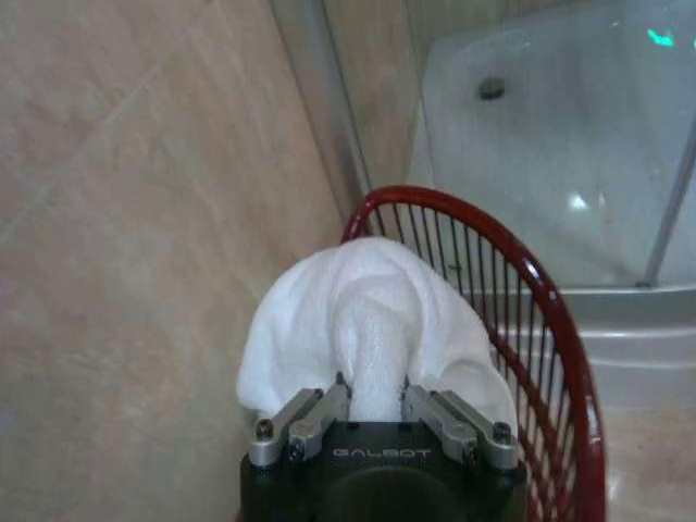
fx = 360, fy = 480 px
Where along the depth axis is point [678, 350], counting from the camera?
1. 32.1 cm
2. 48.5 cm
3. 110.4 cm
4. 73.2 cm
2
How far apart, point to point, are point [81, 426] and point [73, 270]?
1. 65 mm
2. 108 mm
1
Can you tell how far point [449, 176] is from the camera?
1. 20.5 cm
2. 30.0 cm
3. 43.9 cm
3
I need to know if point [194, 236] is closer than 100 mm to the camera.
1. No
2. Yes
1
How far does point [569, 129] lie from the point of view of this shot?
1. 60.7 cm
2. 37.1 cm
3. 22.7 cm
2
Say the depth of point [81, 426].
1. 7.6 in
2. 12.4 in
1
